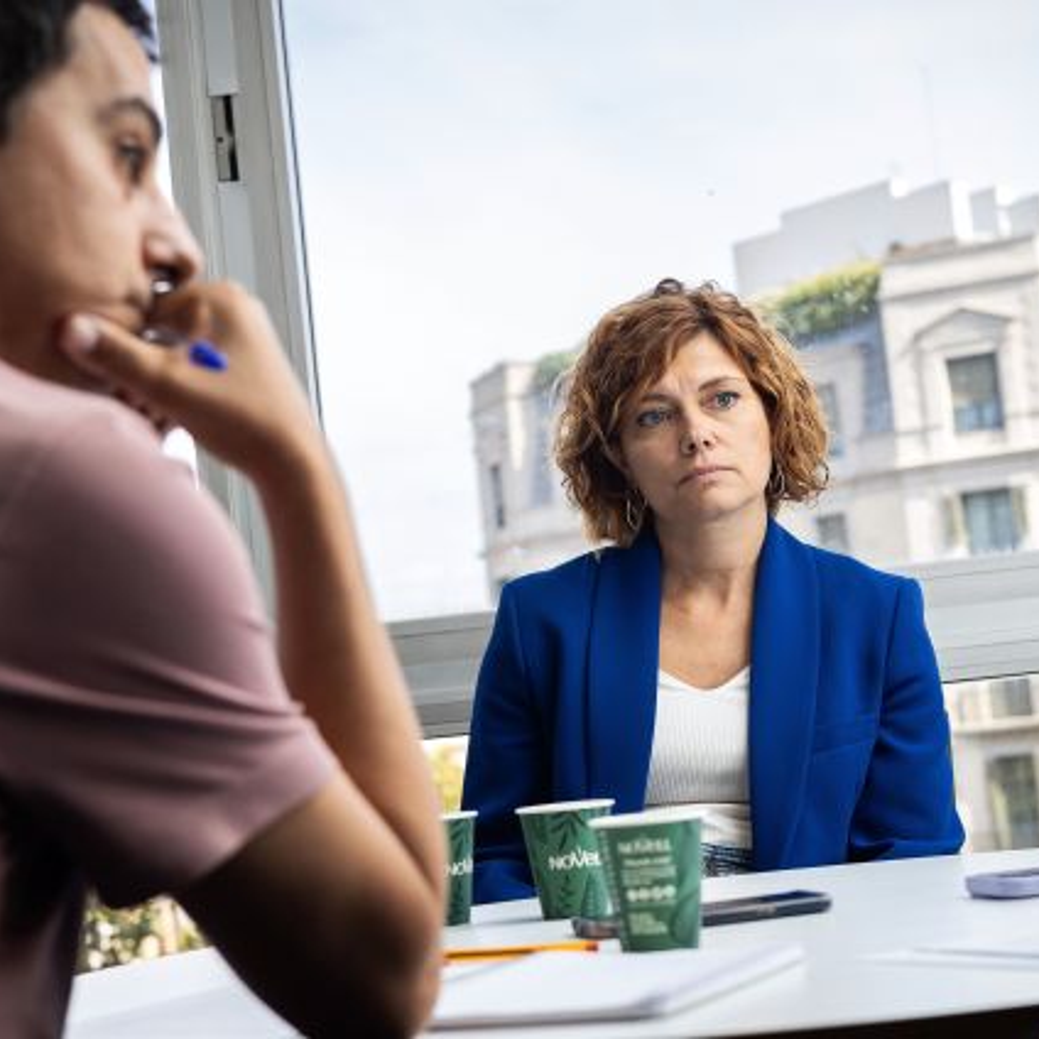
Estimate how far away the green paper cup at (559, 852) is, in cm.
194.1
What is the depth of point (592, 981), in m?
1.395
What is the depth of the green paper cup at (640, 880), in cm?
160.9
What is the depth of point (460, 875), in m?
2.012
